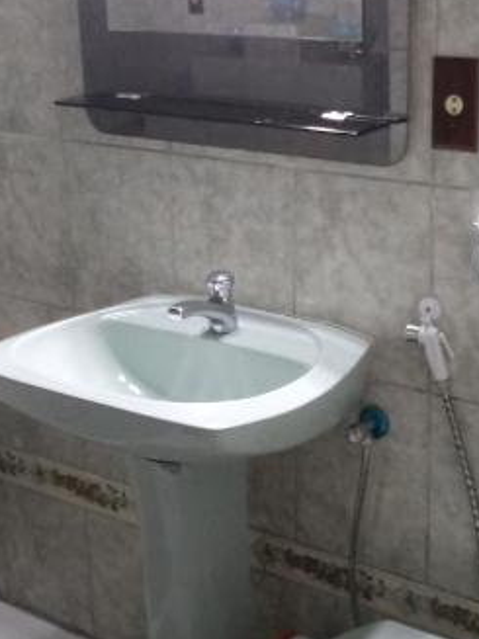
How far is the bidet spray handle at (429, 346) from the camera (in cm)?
175.1
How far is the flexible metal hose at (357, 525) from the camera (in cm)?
191.3
